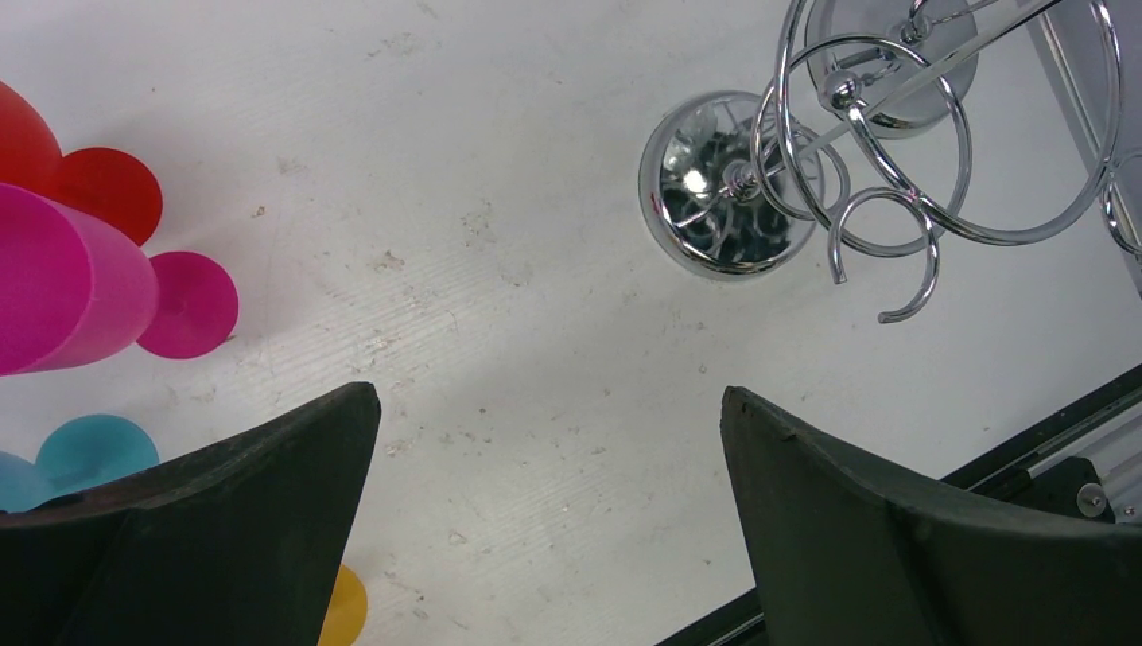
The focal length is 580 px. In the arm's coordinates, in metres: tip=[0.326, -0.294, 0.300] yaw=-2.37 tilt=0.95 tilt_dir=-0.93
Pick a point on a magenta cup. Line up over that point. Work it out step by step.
Magenta cup: pixel (77, 275)
Going straight down, the gripper lands at: (495, 373)
Gap right in the image ≈ -0.184 m
Gap up in the image ≈ 0.043 m
Image right, in the arm's axes = (cos(yaw), sin(yaw)) = (cos(-2.37), sin(-2.37)) = (-0.717, -0.697)
Image up, in the arm's axes = (-sin(yaw), cos(yaw)) = (0.697, -0.717)
Move = gap right × image right + gap up × image up = -0.184 × (-0.717, -0.697) + 0.043 × (0.697, -0.717) = (0.162, 0.097) m
Target = tip + move = (0.326, -0.294) + (0.162, 0.097) = (0.488, -0.197) m
Length of the move = √(0.162² + 0.097²) = 0.189 m
Lined up before moving (within 0.02 m)? 0.189 ≥ 0.02, so no
